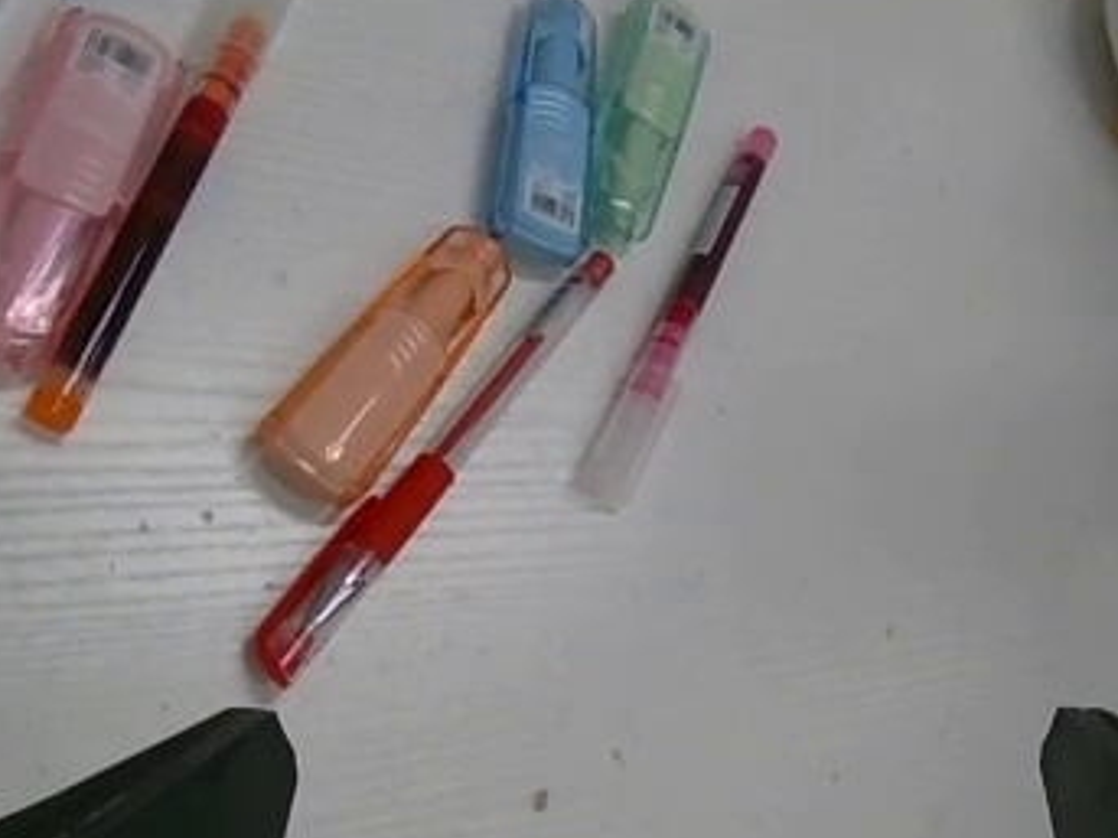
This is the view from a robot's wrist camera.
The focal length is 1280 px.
For a vector drawn from the orange-tipped pen near <154, 200> to the red pen near <428, 480> in image coordinates, does its horizontal component point left or right?
=> Right.
Want the orange-tipped pen near <154, 200> farther from the image centre? Push it from which side, left or right?
=> Right.
If the thin pink pen near <679, 321> were packed so it is in the same image column as the red pen near <428, 480>, would that mean pushing it left?
=> Yes.
